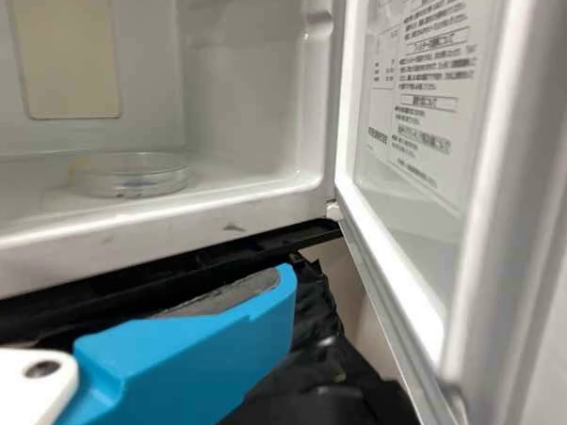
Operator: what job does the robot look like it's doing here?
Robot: putting a dish into a microwave or taking it out
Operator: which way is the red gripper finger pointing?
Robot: the gripper finger is blue, not red
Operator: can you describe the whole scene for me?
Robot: a white microwave-like box stands open, with a clear round shallow dish on its floor at the left. its door is swung open on the right and has a label with japanese text on it. a blue gripper finger with a dark grey pad pokes in from the bottom, with black crinkly material behind it.
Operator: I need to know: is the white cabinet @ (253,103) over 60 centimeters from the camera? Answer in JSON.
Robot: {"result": false}
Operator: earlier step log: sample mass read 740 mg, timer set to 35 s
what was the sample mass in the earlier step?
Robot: 740 mg
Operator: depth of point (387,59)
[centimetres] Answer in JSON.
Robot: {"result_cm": 25.0}
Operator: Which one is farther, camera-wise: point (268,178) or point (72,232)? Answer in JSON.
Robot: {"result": "point (268,178)"}
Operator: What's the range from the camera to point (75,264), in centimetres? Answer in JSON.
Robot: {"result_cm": 28.1}
